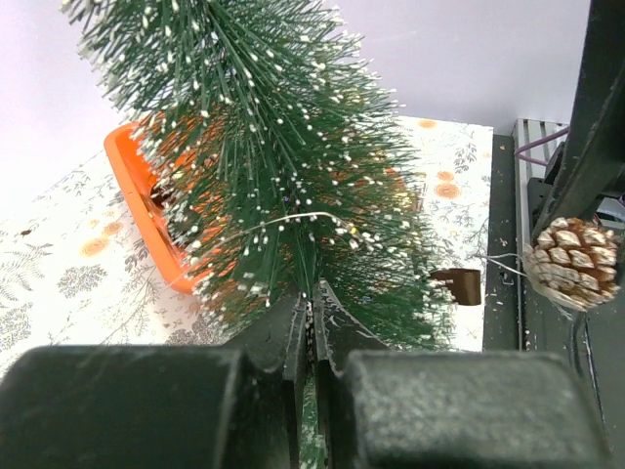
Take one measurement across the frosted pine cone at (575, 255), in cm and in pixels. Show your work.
True size ≈ 3.9 cm
Edges: (559, 303), (587, 223)
Apparent size = √((587 − 559)² + (303 − 223)²) = 85 px
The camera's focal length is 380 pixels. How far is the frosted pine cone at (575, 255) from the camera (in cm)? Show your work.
Depth = focal length × true size / apparent size = 380 × 3.9 / 85 = 17.4 cm
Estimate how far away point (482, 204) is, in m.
0.57
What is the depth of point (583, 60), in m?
0.18
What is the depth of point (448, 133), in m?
0.72
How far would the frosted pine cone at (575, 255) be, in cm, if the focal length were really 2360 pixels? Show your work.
Depth = focal length × true size / apparent size = 2360 × 3.9 / 85 = 108.3 cm
